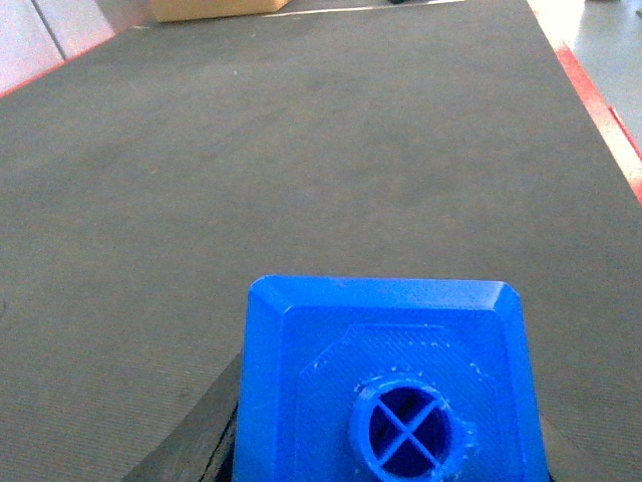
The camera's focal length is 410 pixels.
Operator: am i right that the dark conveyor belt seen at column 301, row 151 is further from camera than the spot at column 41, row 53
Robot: No.
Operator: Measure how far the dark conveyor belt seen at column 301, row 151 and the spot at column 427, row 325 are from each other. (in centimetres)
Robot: Approximately 55.0 cm.
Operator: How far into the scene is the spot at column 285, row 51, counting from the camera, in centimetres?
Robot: Approximately 97.4 cm.
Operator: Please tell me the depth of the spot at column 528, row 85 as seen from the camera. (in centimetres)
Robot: Approximately 66.6 cm.
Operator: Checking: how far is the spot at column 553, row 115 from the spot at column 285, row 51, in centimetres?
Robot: Approximately 65.1 cm.
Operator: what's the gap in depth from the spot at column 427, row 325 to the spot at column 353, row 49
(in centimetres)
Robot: Approximately 85.7 cm.
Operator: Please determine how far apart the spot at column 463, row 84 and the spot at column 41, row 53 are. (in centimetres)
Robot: Approximately 119.6 cm.
